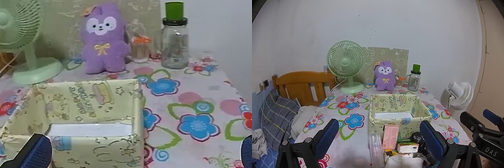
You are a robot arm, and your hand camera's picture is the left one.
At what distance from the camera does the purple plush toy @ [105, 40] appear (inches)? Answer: 25.3 in or so.
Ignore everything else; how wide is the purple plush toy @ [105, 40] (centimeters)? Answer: I'd estimate 13.2 cm.
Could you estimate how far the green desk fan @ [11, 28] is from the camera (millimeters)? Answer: Somewhere near 509 mm.
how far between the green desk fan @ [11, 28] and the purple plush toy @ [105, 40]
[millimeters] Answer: About 266 mm.
